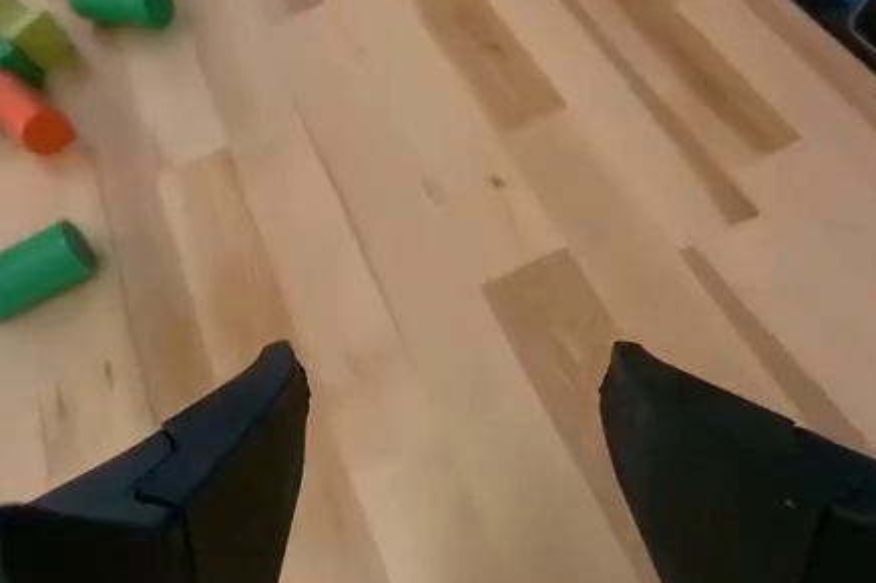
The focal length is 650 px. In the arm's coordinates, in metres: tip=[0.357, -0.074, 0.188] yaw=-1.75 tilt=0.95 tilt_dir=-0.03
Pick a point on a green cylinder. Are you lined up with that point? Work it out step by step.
Green cylinder: pixel (45, 266)
Going straight down, the gripper lands at: (512, 559)
Error right in the image ≈ -0.215 m
Error up in the image ≈ 0.135 m
Image right, in the arm's axes = (cos(yaw), sin(yaw)) = (cos(-1.75), sin(-1.75)) = (-0.178, -0.984)
Image up, in the arm's axes = (-sin(yaw), cos(yaw)) = (0.984, -0.178)
Move = error right × image right + error up × image up = -0.215 × (-0.178, -0.984) + 0.135 × (0.984, -0.178) = (0.171, 0.188) m
Target = tip + move = (0.357, -0.074) + (0.171, 0.188) = (0.528, 0.114) m
Distance to move = √(0.171² + 0.188²) = 0.254 m
Lined up (within 0.02 m)? 0.254 ≥ 0.02, so no
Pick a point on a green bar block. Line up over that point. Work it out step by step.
Green bar block: pixel (5, 17)
Going straight down, the gripper lands at: (512, 559)
Error right in the image ≈ -0.289 m
Error up in the image ≈ 0.321 m
Image right, in the arm's axes = (cos(yaw), sin(yaw)) = (cos(-1.75), sin(-1.75)) = (-0.178, -0.984)
Image up, in the arm's axes = (-sin(yaw), cos(yaw)) = (0.984, -0.178)
Move = error right × image right + error up × image up = -0.289 × (-0.178, -0.984) + 0.321 × (0.984, -0.178) = (0.367, 0.227) m
Target = tip + move = (0.357, -0.074) + (0.367, 0.227) = (0.724, 0.153) m
Distance to move = √(0.367² + 0.227²) = 0.432 m
Lined up already (within 0.02 m)? 0.432 ≥ 0.02, so no
